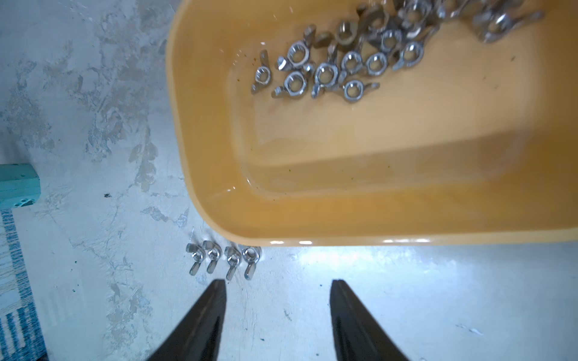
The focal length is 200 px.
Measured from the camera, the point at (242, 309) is 222 millimetres away.
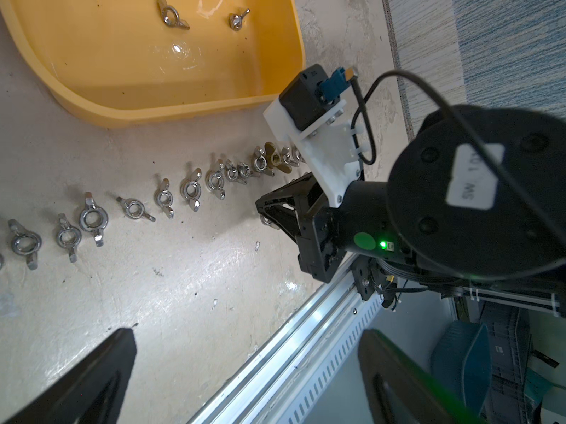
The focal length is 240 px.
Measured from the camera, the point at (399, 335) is 527 millimetres away.
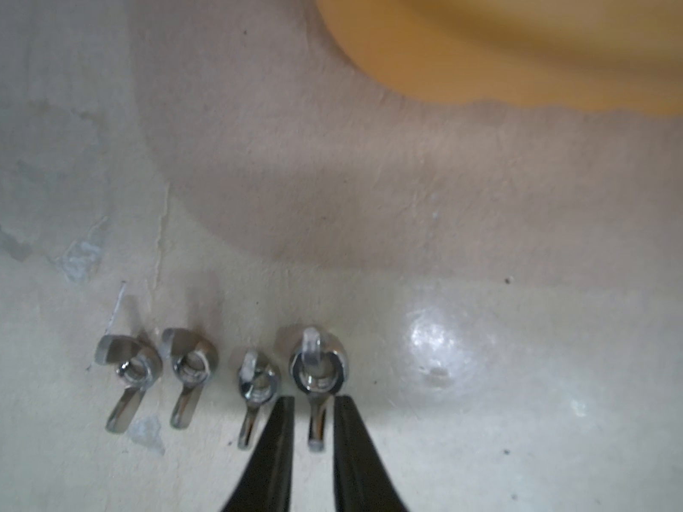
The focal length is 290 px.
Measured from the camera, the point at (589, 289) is 95 millimetres away.
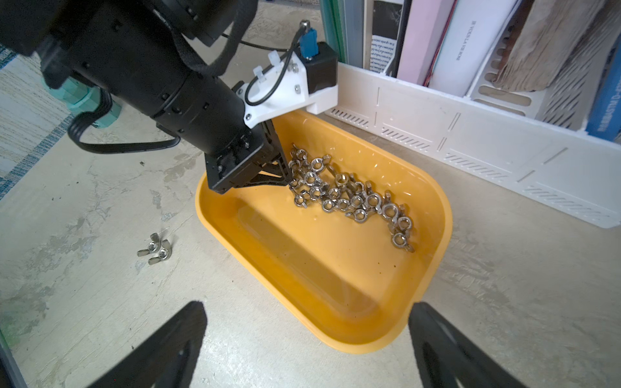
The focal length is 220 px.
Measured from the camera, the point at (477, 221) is 240 millimetres away.
